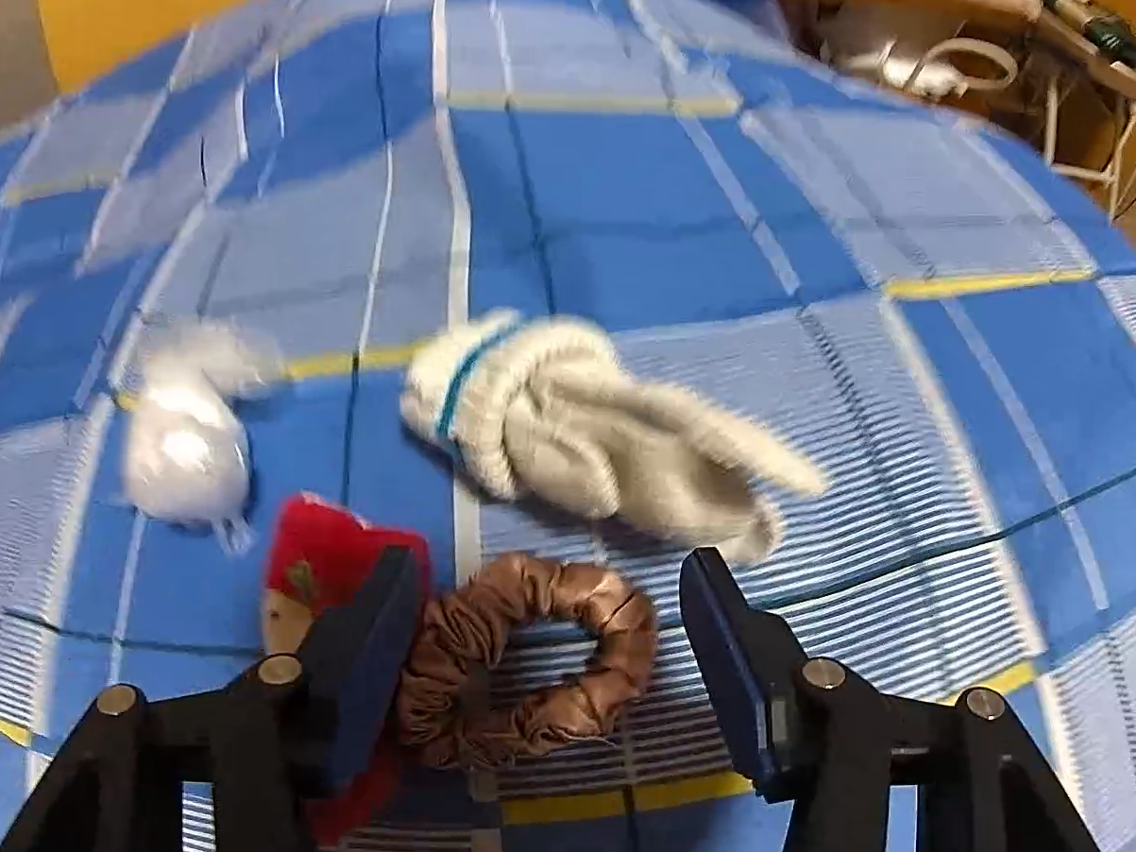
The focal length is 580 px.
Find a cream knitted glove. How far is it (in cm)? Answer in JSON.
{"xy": [537, 406], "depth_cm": 14.8}
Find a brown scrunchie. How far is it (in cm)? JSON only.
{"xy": [468, 624], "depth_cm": 13.0}
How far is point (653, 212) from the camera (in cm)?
24.2
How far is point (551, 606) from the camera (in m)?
0.139
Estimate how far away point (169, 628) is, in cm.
15.9
